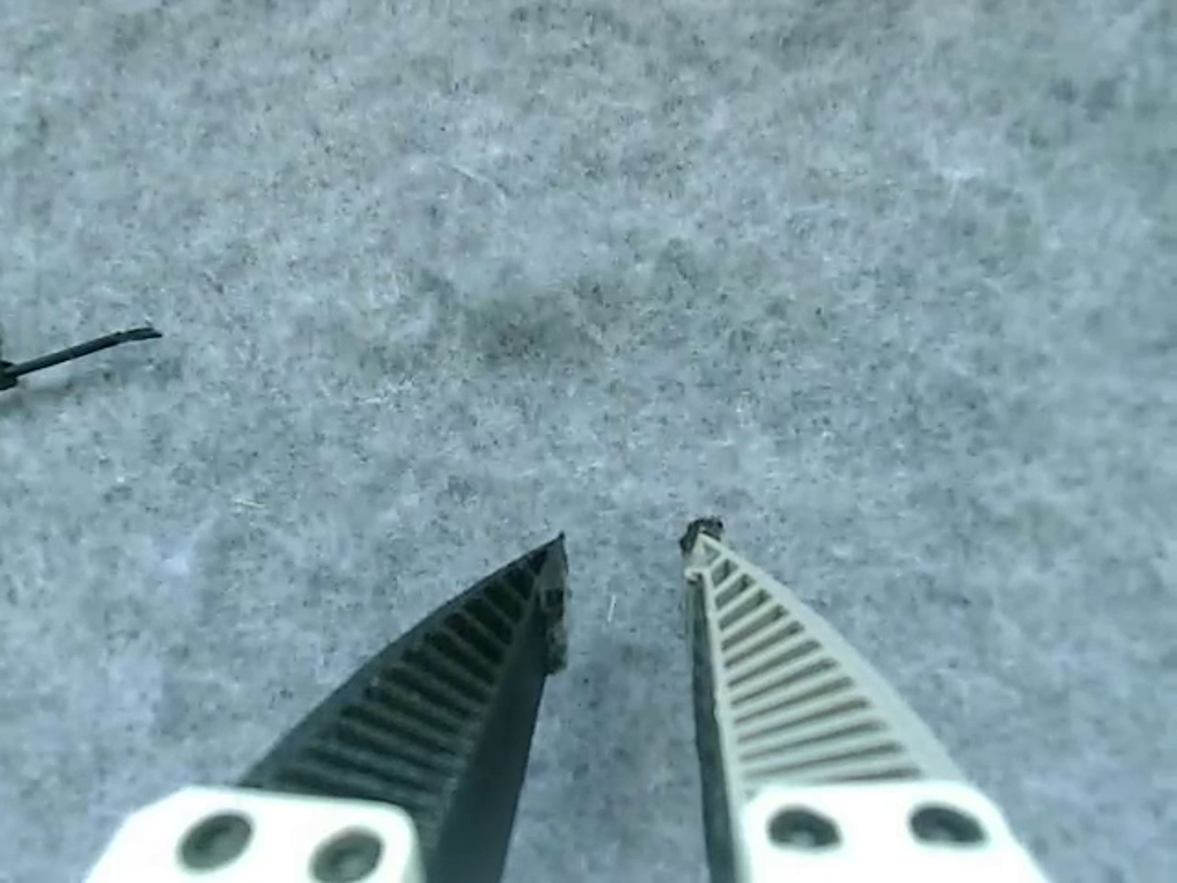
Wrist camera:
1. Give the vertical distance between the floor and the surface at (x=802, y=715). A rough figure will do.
It's 4 centimeters up.
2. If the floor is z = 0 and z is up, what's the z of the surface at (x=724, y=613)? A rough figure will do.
Its height is 2 centimeters.
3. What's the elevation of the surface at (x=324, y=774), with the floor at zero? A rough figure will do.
Its height is 5 centimeters.
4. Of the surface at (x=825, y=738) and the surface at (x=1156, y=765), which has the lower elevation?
It's the surface at (x=1156, y=765).
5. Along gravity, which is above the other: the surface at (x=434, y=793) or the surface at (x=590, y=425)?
It's the surface at (x=434, y=793).
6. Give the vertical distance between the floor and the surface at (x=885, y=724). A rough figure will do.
Its height is 4 centimeters.
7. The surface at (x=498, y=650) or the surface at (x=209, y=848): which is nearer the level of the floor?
The surface at (x=498, y=650) is lower.
